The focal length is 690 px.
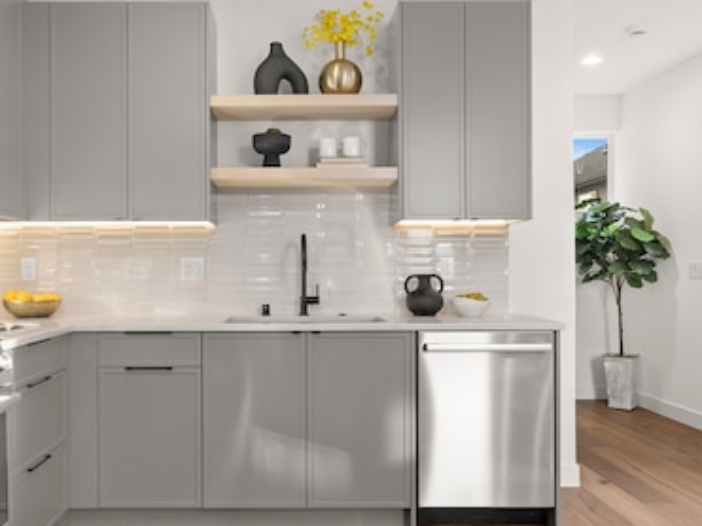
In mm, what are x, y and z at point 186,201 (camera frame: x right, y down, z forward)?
(-809, -301, 3339)

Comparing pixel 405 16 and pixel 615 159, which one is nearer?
pixel 405 16

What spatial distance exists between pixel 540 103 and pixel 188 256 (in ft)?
6.82

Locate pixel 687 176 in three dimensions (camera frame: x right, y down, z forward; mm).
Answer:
(2544, -650, 5359)

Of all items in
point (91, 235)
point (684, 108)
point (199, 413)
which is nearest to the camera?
point (199, 413)

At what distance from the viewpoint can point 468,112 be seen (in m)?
3.41

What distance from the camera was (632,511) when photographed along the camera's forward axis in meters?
3.40

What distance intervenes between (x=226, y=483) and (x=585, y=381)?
162 inches

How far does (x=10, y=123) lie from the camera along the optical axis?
3.13 metres

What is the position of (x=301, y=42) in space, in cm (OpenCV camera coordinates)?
(-27, -120, 376)

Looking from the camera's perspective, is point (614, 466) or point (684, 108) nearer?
point (614, 466)

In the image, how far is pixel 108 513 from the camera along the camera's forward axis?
3104 millimetres

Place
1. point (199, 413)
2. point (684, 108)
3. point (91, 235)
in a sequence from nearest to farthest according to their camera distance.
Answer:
point (199, 413) → point (91, 235) → point (684, 108)

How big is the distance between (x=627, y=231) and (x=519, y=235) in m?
2.21

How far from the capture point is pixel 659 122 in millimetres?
5713

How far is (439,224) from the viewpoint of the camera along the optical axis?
3.64 m

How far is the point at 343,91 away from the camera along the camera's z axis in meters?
3.53

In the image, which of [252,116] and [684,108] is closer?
[252,116]

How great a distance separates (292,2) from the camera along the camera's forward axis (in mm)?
3761

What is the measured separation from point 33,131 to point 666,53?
437 cm

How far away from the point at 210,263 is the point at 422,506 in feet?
5.39

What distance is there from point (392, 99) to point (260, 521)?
82.8 inches

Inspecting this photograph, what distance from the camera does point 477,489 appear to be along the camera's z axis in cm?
311
